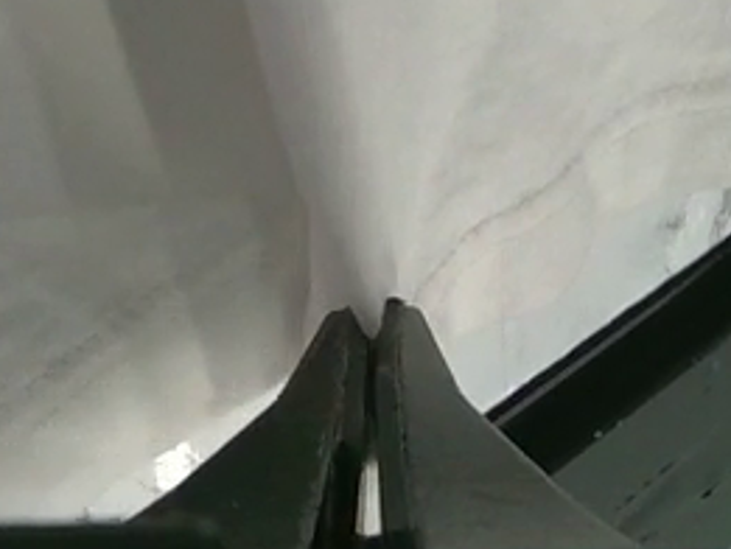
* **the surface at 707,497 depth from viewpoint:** 33.4 cm
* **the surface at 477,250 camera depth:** 18.1 cm
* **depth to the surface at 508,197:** 18.0 cm
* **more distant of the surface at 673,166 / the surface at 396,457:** The surface at 673,166
